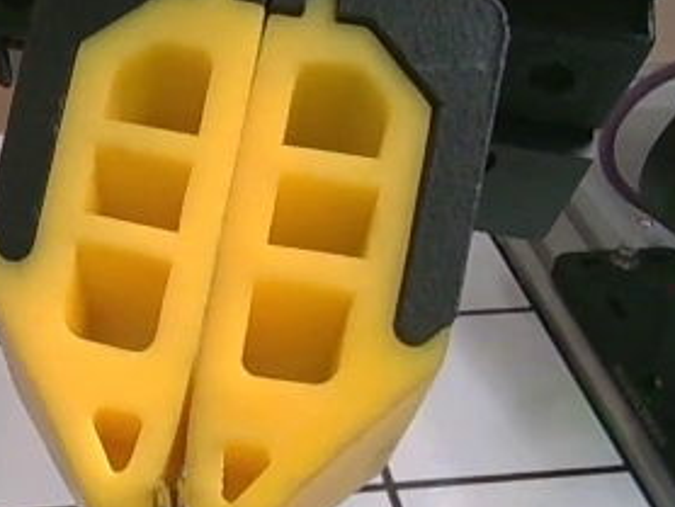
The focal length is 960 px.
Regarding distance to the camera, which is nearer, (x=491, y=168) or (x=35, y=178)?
(x=35, y=178)

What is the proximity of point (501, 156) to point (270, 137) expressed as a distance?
0.062 m

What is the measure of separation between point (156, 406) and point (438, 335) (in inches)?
1.18

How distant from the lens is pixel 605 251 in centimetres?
52.3

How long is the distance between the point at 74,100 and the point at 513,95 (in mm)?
73

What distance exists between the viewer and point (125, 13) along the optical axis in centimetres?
10.5

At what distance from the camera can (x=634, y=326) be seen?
473 mm

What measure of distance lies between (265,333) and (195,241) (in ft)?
0.046

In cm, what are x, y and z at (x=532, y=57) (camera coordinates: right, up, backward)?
(2.7, 2.8, -14.5)

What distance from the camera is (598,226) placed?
1.806 feet

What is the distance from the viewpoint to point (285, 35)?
10.5 cm

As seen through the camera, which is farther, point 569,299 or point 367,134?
point 569,299

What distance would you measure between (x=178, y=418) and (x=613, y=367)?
0.385m

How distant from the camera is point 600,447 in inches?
16.64

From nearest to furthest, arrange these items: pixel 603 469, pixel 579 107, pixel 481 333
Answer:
pixel 579 107
pixel 603 469
pixel 481 333

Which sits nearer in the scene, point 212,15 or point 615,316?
point 212,15

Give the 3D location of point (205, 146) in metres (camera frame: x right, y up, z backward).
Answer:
(-0.014, 0.011, -0.101)

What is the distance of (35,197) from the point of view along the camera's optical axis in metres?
0.101

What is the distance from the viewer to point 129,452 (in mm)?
98

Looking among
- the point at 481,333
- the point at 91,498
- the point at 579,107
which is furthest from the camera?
the point at 481,333

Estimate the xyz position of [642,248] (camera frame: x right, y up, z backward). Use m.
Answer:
(0.153, 0.002, -0.527)

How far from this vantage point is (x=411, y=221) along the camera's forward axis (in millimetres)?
106
